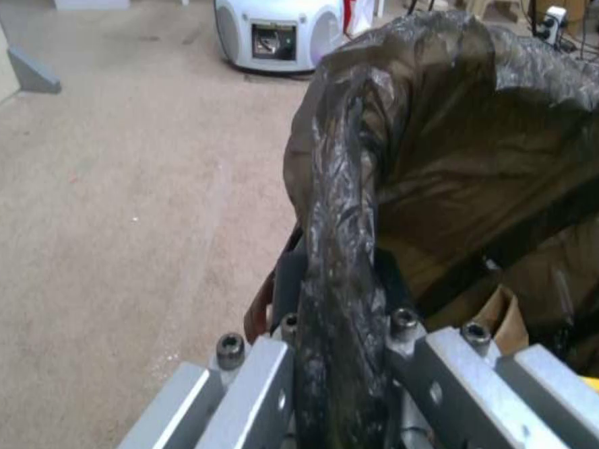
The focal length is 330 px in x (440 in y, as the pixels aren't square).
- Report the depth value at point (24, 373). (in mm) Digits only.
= 516
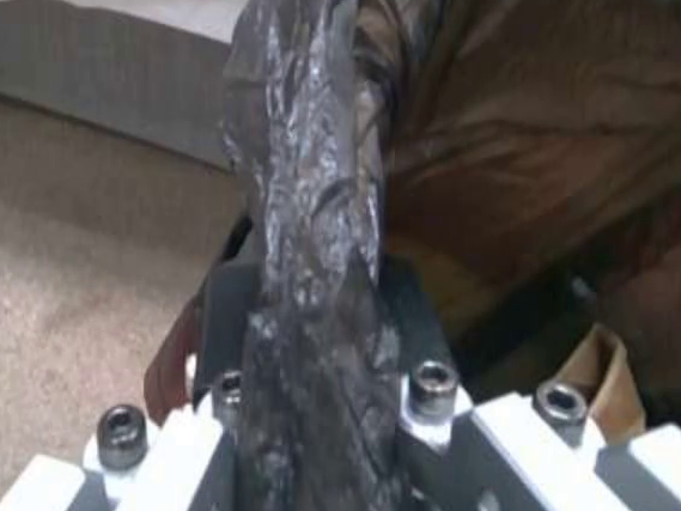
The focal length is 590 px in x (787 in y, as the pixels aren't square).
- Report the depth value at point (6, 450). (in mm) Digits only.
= 477
